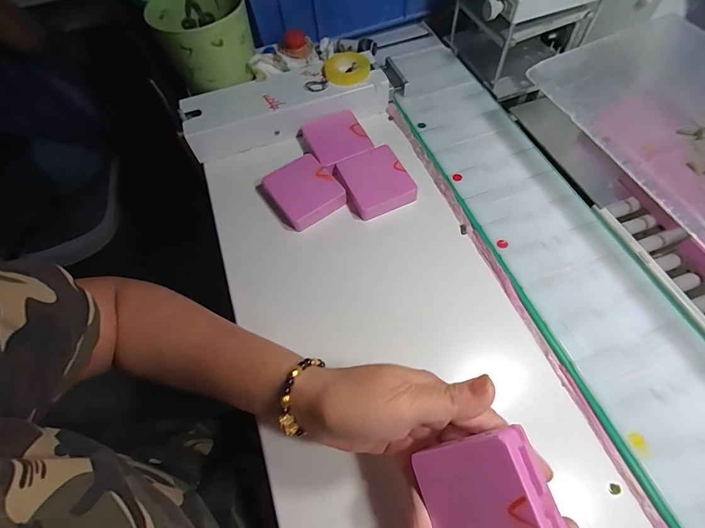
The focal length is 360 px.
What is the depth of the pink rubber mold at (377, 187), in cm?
41.6
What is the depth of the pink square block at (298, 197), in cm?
41.2
